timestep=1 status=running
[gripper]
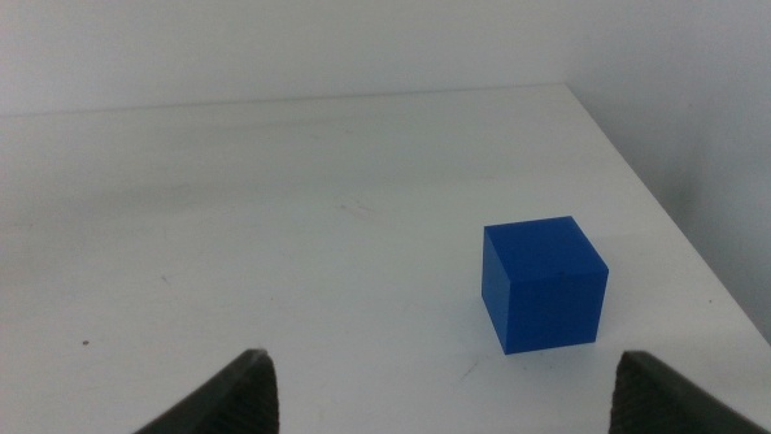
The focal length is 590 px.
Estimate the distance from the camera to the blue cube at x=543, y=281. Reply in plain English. The distance between the lens and the blue cube at x=543, y=281 is 287 mm.
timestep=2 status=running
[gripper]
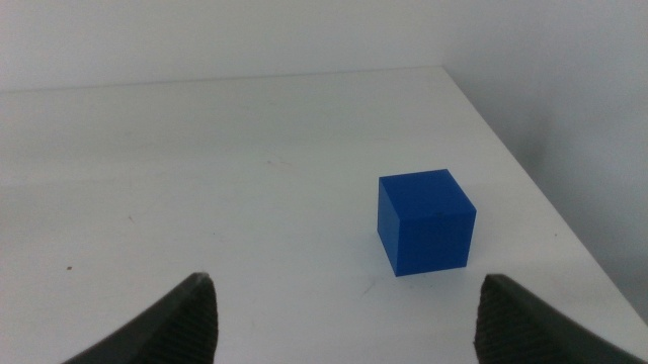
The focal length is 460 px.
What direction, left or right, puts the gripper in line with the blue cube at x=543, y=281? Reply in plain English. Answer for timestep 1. With the gripper as reference, the blue cube at x=543, y=281 sits to the right.
